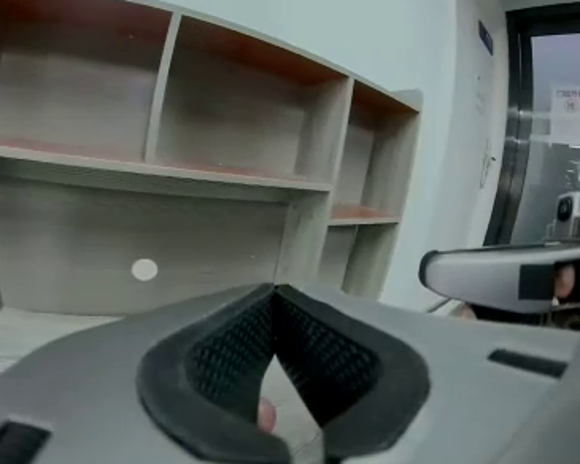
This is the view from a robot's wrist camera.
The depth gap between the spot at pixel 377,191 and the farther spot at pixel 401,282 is 36.1 cm.
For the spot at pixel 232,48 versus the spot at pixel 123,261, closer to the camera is the spot at pixel 232,48.
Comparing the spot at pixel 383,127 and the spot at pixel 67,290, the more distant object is the spot at pixel 383,127.
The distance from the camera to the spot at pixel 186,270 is 49.1 cm.
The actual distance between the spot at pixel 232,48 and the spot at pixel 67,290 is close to 55.1 cm.
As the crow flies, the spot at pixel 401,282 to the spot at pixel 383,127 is 67.3 cm.
